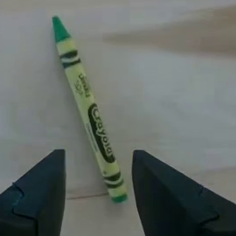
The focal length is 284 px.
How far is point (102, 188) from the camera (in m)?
0.15
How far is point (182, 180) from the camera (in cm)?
7.8
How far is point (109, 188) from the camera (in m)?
0.14
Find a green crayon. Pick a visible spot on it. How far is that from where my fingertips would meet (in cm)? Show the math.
Where the fingertips would meet: pixel (102, 164), depth ≈ 11.0 cm
Green crayon: pixel (89, 107), depth ≈ 13.3 cm
Forward = object depth - fingertip depth = 13.3 - 11.0 = 2.3 cm
Right of the fingertips ≈ -0.4 cm
Down from the fingertips ≈ -2.3 cm
Total distance = √(forward² + right² + down²) = √(2.3² + (-0.4)² + (-2.3)²) = 3.3 cm
